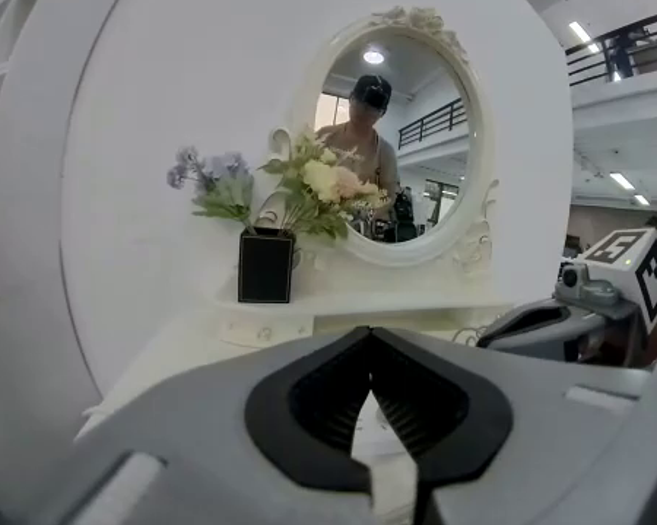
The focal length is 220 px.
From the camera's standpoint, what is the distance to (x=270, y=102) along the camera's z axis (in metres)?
0.399

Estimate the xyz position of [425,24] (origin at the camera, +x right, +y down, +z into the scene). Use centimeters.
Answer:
(23.1, -63.2, 33.3)

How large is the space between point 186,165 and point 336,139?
0.318 metres

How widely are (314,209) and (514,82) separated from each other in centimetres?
83.5

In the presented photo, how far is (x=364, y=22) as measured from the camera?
1.104 feet

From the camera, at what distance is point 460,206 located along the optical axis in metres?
0.539

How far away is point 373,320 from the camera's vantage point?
504mm

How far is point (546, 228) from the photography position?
0.608 metres

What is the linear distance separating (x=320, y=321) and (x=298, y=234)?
18.7 centimetres

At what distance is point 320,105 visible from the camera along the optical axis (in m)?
0.417

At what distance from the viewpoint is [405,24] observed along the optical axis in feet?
1.106

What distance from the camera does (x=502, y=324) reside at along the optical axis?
163 millimetres

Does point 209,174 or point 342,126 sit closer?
point 209,174

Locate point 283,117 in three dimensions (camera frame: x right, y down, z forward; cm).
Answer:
(-10.6, -30.2, 40.6)

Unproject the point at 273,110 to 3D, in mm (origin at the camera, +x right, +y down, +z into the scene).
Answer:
(-131, -319, 403)

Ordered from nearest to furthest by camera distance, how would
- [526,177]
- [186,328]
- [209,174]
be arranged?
[209,174]
[186,328]
[526,177]

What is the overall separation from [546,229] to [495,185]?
15.87 inches

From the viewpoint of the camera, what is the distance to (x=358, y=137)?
471mm

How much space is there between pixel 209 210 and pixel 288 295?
0.207m

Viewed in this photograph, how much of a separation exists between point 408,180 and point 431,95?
0.276m

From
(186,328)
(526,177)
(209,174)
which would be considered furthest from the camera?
(526,177)

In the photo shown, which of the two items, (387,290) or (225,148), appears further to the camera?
(387,290)
